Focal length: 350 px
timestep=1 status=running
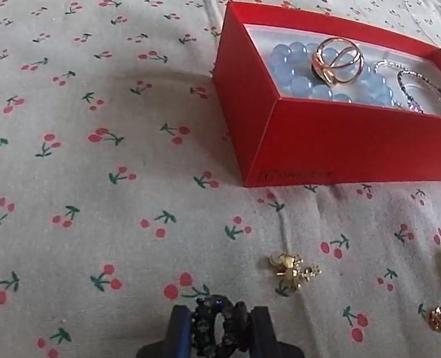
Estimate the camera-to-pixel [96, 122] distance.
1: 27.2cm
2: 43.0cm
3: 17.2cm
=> 3: 17.2cm
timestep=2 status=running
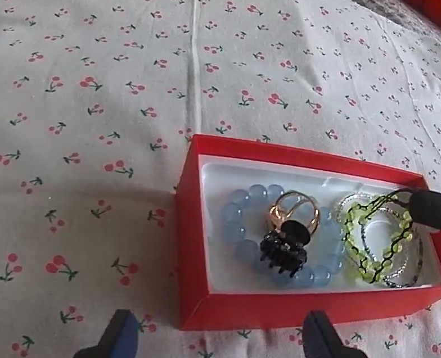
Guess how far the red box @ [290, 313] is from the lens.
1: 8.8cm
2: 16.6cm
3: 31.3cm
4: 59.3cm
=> 2: 16.6cm
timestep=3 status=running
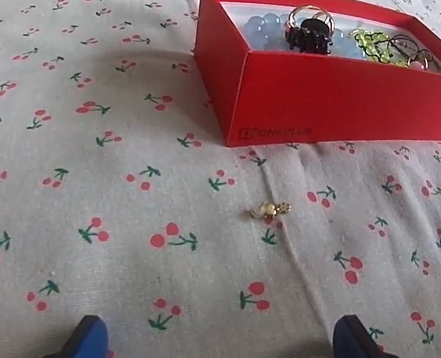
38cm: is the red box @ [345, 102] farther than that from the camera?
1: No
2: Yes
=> 1: No
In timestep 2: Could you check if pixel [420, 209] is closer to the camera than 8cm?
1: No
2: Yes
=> 1: No
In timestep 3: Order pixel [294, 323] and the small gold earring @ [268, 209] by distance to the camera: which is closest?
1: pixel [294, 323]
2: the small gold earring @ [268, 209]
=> 1: pixel [294, 323]
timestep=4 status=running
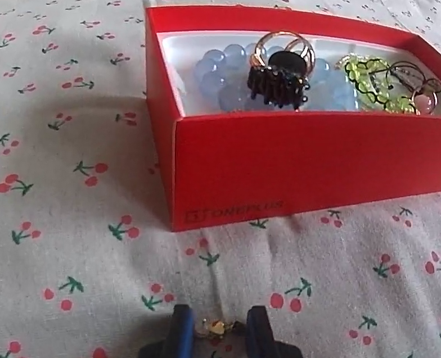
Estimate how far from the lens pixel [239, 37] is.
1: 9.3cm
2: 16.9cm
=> 2: 16.9cm
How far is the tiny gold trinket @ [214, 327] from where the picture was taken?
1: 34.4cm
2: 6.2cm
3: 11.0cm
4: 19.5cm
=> 3: 11.0cm
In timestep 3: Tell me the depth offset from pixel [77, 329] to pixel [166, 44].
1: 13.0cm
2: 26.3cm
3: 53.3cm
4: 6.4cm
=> 1: 13.0cm
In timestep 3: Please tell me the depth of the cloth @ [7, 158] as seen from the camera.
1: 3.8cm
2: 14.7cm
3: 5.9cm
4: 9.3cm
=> 2: 14.7cm
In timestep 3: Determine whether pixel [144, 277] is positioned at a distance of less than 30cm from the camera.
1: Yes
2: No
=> 1: Yes
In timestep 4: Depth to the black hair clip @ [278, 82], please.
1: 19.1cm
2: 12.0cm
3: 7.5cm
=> 2: 12.0cm
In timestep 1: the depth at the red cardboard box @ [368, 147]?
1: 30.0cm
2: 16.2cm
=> 2: 16.2cm
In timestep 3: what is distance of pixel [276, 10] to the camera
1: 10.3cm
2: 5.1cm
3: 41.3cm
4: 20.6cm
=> 4: 20.6cm
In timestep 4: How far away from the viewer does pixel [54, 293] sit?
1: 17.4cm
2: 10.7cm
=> 2: 10.7cm
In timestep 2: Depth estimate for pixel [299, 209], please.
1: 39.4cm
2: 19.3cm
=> 2: 19.3cm
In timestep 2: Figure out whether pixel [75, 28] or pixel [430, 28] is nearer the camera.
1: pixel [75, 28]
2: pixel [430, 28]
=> 1: pixel [75, 28]
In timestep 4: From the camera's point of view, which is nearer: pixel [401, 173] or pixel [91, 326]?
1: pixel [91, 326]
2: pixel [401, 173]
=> 1: pixel [91, 326]
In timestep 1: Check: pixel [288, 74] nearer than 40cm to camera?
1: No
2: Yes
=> 2: Yes
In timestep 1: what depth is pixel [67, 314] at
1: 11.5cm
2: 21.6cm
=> 1: 11.5cm
